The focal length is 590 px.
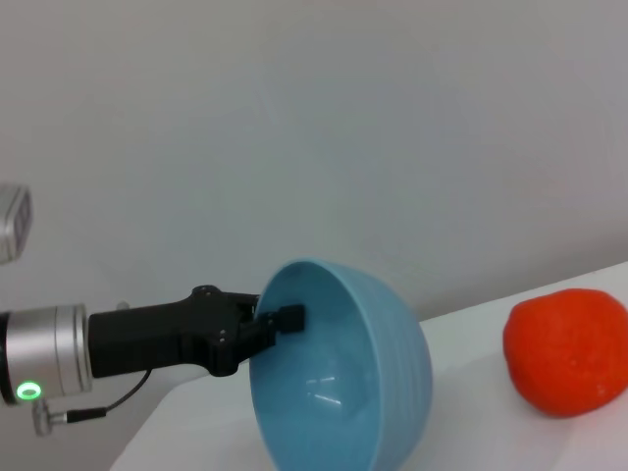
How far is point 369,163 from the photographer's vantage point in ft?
1.744

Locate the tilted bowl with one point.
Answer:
(363, 393)

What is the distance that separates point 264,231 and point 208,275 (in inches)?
4.83

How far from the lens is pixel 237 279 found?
2.295 feet

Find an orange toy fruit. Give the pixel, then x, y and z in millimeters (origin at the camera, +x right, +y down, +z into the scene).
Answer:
(569, 351), at (147, 68, 354)

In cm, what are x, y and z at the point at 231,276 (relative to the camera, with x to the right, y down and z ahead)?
(-10.6, 4.6, 70.1)

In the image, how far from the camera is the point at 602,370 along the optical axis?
0.349 meters

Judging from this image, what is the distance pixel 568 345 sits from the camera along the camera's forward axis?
35.4 centimetres

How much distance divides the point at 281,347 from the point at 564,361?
7.44 inches

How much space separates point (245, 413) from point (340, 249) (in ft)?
0.778

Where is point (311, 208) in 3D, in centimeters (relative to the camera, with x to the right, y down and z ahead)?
(-0.9, -2.8, 58.7)

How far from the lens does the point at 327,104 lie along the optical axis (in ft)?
1.693

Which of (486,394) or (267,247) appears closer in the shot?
(486,394)

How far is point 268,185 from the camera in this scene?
1.949 feet

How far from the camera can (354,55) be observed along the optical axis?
48.7cm

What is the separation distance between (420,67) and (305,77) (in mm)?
99

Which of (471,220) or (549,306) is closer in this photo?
(549,306)

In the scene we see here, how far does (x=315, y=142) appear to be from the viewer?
54.2 centimetres
